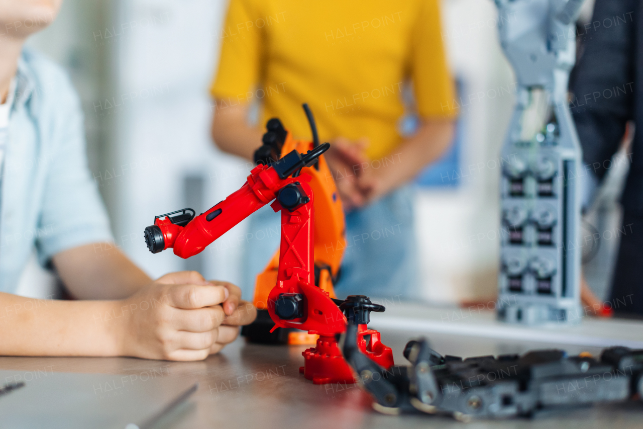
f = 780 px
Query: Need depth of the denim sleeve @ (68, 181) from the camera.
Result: around 94.0 centimetres
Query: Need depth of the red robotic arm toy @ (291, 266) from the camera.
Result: around 64.1 centimetres
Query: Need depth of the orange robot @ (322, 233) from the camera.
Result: around 71.6 centimetres
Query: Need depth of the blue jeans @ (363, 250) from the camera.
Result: around 120.3 centimetres
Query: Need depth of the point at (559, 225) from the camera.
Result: around 81.9 centimetres
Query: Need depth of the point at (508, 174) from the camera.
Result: around 84.6 centimetres
